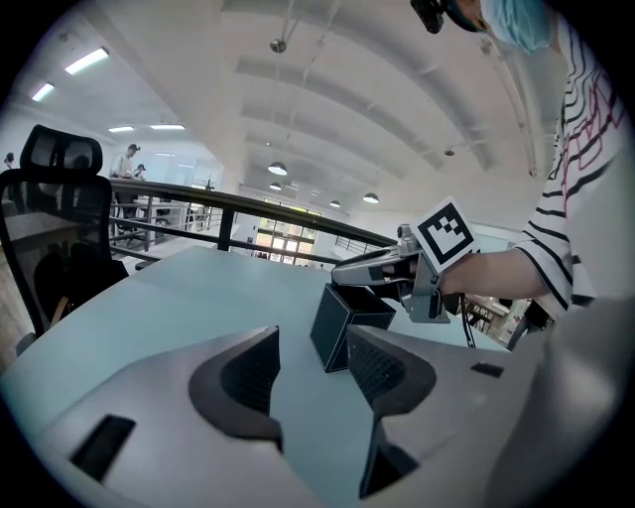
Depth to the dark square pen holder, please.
20.4 centimetres
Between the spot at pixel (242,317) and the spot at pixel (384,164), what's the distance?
590.0 centimetres
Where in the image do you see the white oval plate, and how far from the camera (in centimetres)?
white oval plate not found
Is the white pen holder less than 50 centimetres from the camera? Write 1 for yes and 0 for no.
no white pen holder in this image
